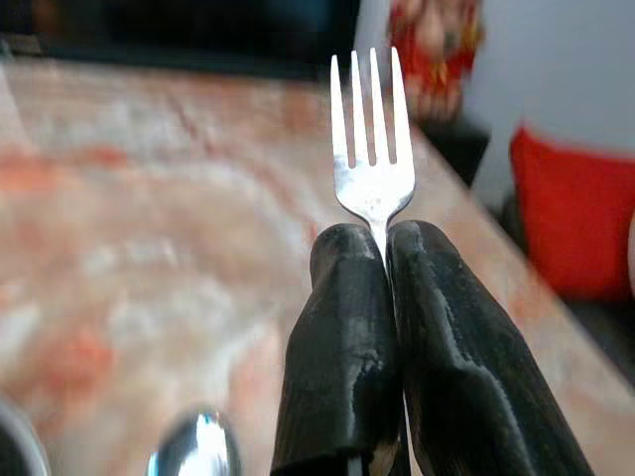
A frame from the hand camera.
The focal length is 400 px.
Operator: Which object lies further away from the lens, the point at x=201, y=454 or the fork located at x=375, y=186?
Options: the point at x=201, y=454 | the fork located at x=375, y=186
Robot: the point at x=201, y=454
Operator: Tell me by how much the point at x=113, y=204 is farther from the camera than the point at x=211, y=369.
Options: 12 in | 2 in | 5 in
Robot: 5 in
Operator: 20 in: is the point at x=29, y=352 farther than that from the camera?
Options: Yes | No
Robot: No
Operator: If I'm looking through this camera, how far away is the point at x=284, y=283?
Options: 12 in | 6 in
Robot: 12 in
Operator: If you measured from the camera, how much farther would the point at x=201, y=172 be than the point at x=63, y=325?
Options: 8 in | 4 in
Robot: 8 in
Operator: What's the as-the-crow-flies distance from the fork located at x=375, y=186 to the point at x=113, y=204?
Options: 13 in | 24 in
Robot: 13 in
